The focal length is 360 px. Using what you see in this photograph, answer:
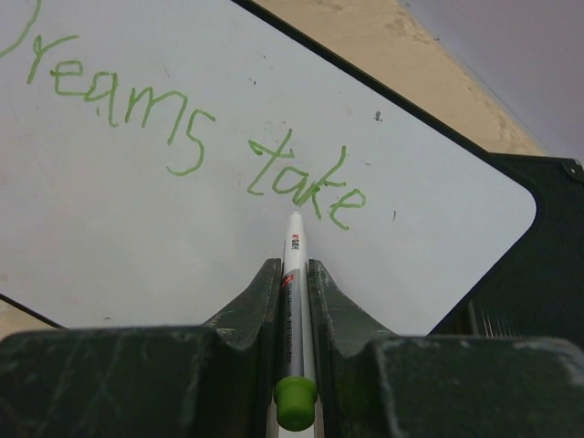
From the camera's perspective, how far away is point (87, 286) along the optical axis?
26.3 cm

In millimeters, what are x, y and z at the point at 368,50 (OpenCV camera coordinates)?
(101, -254, 520)

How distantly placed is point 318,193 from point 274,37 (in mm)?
102

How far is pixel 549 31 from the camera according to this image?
0.445 m

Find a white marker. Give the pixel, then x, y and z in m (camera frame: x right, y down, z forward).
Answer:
(295,251), at (-0.002, 0.011, 0.146)

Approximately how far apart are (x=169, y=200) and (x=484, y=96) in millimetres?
493

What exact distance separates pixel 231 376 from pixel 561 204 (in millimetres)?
468

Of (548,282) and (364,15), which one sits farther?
(364,15)

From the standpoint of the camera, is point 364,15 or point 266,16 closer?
point 266,16

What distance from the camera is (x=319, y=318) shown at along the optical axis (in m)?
0.088

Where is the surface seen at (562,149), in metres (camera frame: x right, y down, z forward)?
(0.373, -0.107, 0.502)

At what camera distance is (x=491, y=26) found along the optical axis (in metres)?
0.498

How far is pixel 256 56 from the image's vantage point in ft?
0.739

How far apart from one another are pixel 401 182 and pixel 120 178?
191mm

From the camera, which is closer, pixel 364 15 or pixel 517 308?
pixel 517 308

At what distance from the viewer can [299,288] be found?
0.118 meters

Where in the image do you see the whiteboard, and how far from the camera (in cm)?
(137, 210), 24.9 cm

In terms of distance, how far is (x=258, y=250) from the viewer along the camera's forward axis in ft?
0.829

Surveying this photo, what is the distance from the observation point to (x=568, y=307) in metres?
0.353
